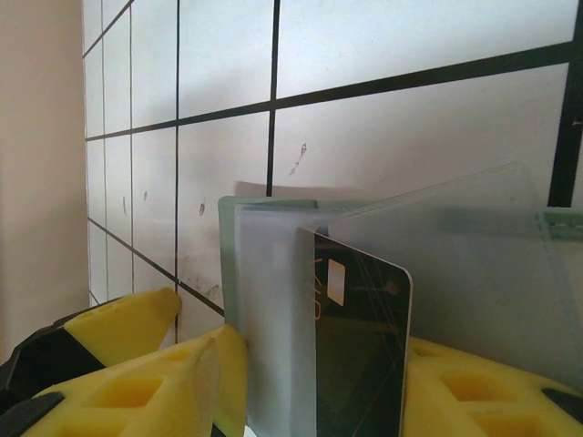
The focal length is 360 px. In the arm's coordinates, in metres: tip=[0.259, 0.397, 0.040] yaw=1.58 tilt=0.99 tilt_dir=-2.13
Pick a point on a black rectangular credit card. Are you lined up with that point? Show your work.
Black rectangular credit card: pixel (357, 350)
Spot straight below the gripper: (327, 346)
Gap right in the picture ≈ 0.012 m
Gap up in the picture ≈ 0.002 m
Picture right, in the arm's axes = (cos(yaw), sin(yaw)) = (cos(1.58), sin(1.58)) = (-0.009, 1.000)
Picture up, in the arm's axes = (-sin(yaw), cos(yaw)) = (-1.000, -0.009)
Move = gap right · picture right + gap up · picture up = 0.012 · (-0.009, 1.000) + 0.002 · (-1.000, -0.009) = (-0.002, 0.012) m
Goal = tip + move = (0.259, 0.397) + (-0.002, 0.012) = (0.257, 0.409) m
Distance to move = √((-0.002)² + 0.012²) = 0.012 m
Lined up (within 0.02 m)? 0.012 < 0.02, so yes
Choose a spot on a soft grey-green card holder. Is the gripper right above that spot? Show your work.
Soft grey-green card holder: pixel (229, 264)
Spot straight below the gripper: (327, 346)
Gap right in the picture ≈ -0.068 m
Gap up in the picture ≈ 0.017 m
Picture right, in the arm's axes = (cos(yaw), sin(yaw)) = (cos(1.58), sin(1.58)) = (-0.009, 1.000)
Picture up, in the arm's axes = (-sin(yaw), cos(yaw)) = (-1.000, -0.009)
Move = gap right · picture right + gap up · picture up = -0.068 · (-0.009, 1.000) + 0.017 · (-1.000, -0.009) = (-0.016, -0.068) m
Goal = tip + move = (0.259, 0.397) + (-0.016, -0.068) = (0.243, 0.329) m
Distance to move = √((-0.016)² + (-0.068)²) = 0.070 m
Lined up (within 0.02 m)? 0.070 ≥ 0.02, so no
